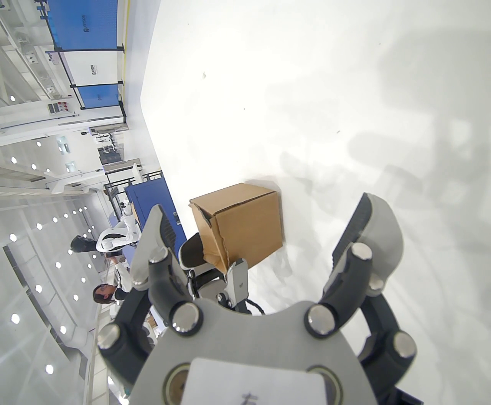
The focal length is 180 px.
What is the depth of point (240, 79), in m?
0.217
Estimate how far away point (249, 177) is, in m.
0.263
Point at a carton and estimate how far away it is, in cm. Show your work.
Position in the image: (246, 226)
Edges: (201, 237), (282, 215)
Span in the image = sqrt((282 - 201)^2 + (237 - 215)^2) = 84 px
Real span ≈ 10.2 cm
Distance from the camera = focal length * real span / span in the image = 180 * 10.2 / 84 = 21.9 cm
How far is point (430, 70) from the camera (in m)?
0.096
